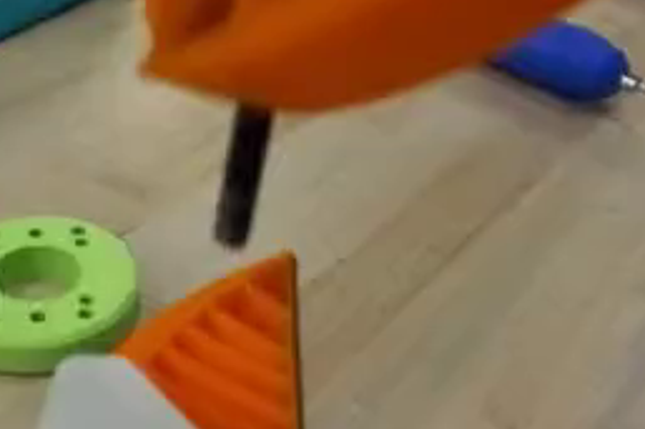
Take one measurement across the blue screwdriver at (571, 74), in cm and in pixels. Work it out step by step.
True size ≈ 4.9 cm
Opposite edges: (560, 99), (591, 30)
Size in pixels = √((591 - 560)² + (99 - 30)²) = 76 px
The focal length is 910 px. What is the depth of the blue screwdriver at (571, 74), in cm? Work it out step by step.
Depth = focal length · true size / size in pixels = 910 · 4.9 / 76 = 58.7 cm
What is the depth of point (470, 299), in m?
0.45
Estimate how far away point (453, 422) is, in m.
0.38
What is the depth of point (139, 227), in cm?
46.4
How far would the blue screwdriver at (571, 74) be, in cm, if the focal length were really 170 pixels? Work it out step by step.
Depth = focal length · true size / size in pixels = 170 · 4.9 / 76 = 11.0 cm
